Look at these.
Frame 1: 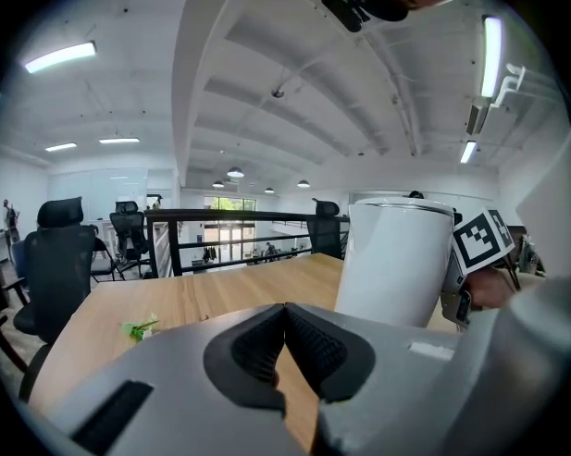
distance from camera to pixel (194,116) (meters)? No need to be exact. 2.7
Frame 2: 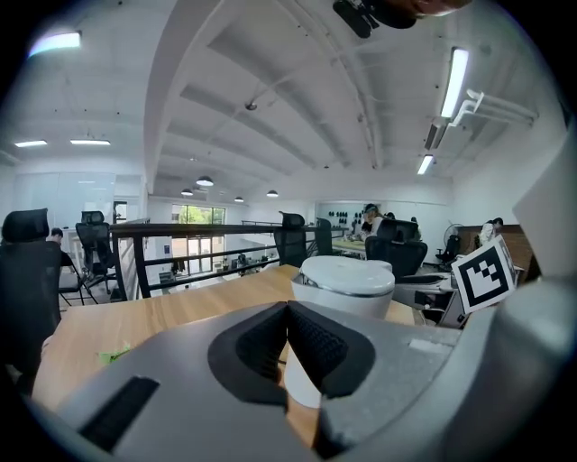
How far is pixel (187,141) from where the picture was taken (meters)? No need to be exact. 3.3
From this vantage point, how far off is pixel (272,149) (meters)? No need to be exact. 4.4
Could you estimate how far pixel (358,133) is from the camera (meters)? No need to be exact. 3.0
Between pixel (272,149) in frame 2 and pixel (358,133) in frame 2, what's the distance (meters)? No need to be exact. 2.9
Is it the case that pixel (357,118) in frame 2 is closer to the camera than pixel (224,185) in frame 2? Yes.
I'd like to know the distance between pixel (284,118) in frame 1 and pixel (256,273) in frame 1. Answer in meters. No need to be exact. 4.1
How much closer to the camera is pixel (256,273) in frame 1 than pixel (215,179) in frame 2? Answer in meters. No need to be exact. 5.2
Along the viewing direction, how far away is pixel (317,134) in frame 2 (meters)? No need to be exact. 3.1
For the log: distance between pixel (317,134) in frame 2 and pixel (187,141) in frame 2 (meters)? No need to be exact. 4.0
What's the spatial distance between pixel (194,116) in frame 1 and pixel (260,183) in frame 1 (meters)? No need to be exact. 4.2
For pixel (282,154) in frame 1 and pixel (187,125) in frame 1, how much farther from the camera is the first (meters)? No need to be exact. 4.1
